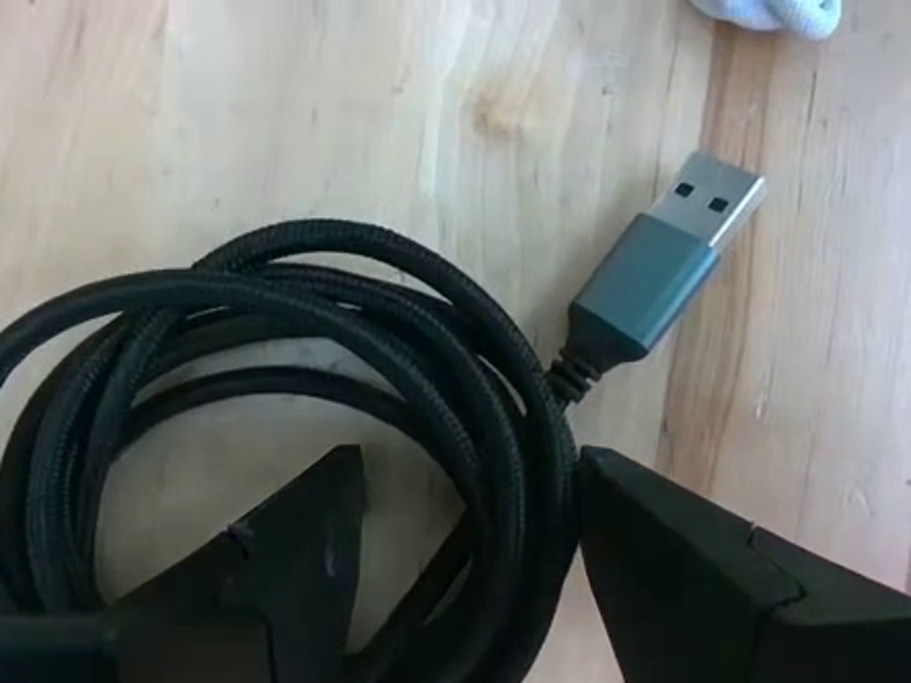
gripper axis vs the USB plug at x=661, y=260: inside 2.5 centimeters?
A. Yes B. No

B

